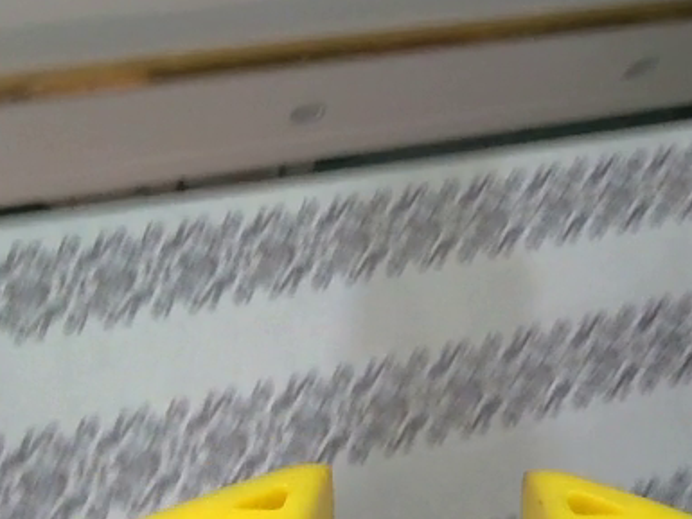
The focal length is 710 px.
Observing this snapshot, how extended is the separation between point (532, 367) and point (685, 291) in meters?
0.155

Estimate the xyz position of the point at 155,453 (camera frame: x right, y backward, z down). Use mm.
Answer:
(-130, -508, 134)

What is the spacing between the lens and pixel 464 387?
0.538 meters

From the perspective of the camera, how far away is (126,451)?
507mm

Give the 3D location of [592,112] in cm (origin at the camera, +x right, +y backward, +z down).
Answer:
(113.3, -313.7, -67.7)

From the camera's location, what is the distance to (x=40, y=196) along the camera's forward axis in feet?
9.678

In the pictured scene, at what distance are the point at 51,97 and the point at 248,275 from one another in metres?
2.103

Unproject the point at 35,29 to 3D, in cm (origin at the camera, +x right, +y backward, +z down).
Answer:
(-87.3, -207.5, -65.1)

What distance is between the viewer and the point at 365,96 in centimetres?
268.3

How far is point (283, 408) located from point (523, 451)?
7.20 inches

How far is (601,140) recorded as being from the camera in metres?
0.615

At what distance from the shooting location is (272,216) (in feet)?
1.868

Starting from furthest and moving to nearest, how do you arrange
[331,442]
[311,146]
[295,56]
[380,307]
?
[311,146] > [295,56] > [380,307] > [331,442]

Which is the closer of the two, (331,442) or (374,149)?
(331,442)

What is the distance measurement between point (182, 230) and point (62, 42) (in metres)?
1.838

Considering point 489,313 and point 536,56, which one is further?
point 536,56

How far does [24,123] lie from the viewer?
2.492m

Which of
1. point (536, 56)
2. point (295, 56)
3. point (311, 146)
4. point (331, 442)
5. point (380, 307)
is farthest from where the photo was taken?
point (311, 146)

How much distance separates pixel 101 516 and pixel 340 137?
2551 mm

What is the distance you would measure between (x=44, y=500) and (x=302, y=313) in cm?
21.2

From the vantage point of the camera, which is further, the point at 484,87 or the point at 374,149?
the point at 374,149

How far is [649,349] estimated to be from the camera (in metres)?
0.557

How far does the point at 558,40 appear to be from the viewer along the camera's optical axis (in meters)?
2.564
